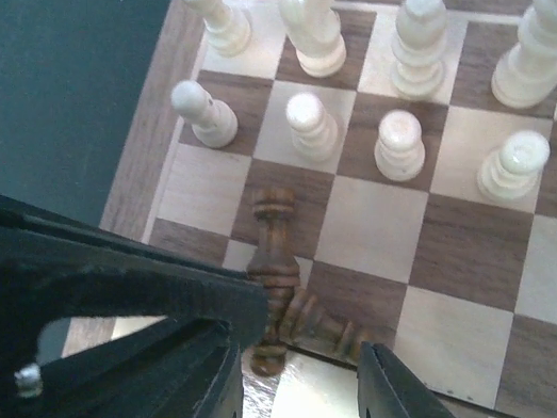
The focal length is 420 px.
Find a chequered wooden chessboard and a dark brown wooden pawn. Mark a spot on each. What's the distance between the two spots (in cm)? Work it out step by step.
Chequered wooden chessboard: pixel (503, 301), depth ~ 12.1 cm
Dark brown wooden pawn: pixel (274, 268), depth ~ 12.5 cm
Difference in the image plane ~ 6.7 cm
Depth difference = 12.5 - 12.1 = 0.4 cm
Straight-line distance = sqrt(difference in the image plane**2 + depth difference**2) = sqrt(6.7**2 + 0.4**2) = 6.7 cm
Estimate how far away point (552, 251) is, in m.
0.120
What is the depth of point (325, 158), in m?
0.140
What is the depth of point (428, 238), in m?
0.129
